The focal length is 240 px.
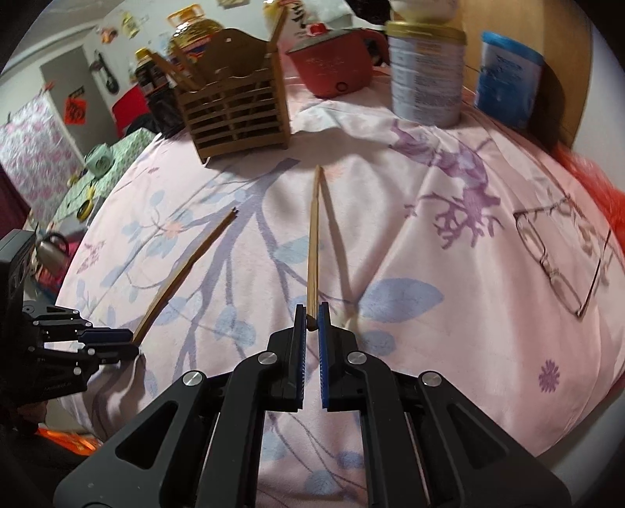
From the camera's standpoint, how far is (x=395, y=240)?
0.197 metres

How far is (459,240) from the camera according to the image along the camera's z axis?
0.185 metres

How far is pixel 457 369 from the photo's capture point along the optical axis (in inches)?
4.88

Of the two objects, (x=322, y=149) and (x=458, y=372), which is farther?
(x=322, y=149)

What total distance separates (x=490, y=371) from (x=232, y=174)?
349 mm

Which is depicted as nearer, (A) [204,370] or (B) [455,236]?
(A) [204,370]

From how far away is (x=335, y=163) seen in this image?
27.6 centimetres

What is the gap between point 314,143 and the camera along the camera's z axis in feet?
1.031

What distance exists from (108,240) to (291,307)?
328 mm

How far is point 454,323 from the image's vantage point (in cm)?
14.5

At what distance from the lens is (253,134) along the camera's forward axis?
0.987ft

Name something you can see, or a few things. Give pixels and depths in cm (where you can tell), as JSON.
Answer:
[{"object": "tall tin", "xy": [426, 78], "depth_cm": 25.6}, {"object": "red pot", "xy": [332, 65], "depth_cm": 34.6}, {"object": "slatted wooden utensil holder", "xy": [238, 113], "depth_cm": 27.6}, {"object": "blue canister", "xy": [508, 78]}]

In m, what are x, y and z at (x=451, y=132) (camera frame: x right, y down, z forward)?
(0.213, -0.181, 0.291)

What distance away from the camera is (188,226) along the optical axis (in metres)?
0.256

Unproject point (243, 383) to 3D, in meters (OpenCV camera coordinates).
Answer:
(-0.021, 0.041, 0.064)

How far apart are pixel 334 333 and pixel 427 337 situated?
89mm

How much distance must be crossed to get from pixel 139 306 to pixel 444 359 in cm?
27.7

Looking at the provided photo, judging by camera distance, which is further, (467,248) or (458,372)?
(467,248)
